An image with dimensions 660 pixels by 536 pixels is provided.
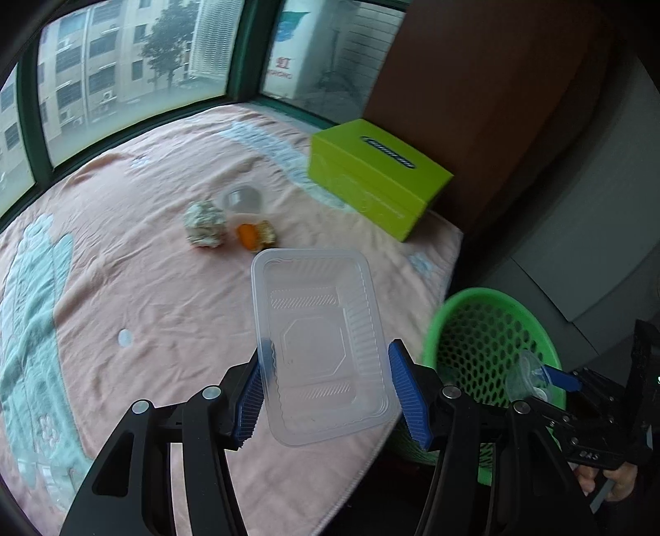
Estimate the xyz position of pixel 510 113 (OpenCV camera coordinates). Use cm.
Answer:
(29.7, -27.4, 26.8)

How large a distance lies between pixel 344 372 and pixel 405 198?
0.278m

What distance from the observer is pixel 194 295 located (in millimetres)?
249

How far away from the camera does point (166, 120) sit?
46.2 centimetres

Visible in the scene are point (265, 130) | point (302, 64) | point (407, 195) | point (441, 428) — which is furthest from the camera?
point (302, 64)

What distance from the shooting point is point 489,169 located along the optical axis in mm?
354

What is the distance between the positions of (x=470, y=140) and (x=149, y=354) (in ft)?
1.802

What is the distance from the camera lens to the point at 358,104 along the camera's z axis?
0.955 metres

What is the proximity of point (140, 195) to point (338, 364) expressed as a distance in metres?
0.399

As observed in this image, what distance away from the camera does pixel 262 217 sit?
33.9 centimetres

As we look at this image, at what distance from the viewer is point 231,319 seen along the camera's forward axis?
0.246m

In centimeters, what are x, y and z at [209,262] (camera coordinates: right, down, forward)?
(-14.2, -2.1, 27.7)

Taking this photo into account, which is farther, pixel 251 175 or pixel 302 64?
pixel 302 64

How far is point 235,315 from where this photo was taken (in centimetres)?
25.0

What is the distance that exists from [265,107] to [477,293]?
736 mm

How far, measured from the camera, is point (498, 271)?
0.673 m

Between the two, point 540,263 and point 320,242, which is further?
point 540,263
